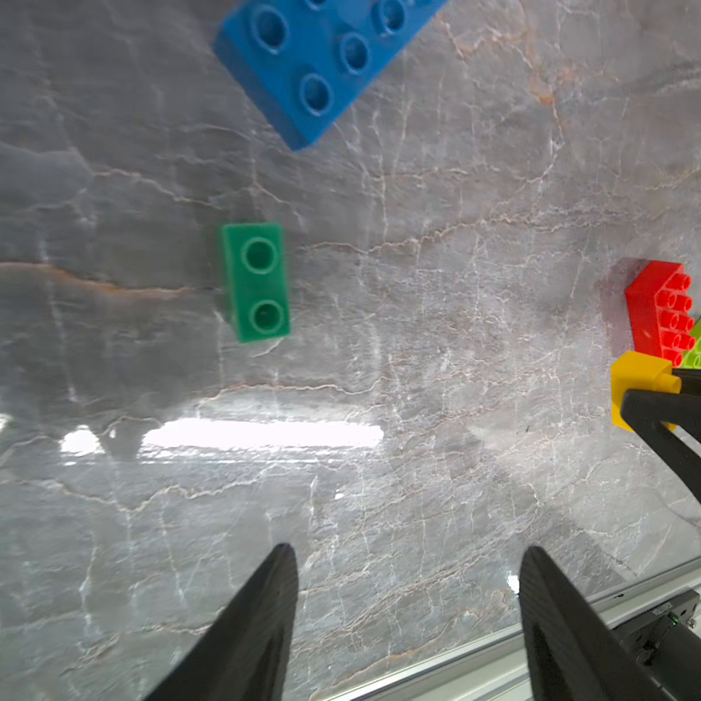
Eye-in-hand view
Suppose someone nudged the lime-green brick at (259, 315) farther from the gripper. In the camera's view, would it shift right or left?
left
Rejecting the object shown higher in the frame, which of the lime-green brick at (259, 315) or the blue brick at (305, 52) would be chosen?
the lime-green brick
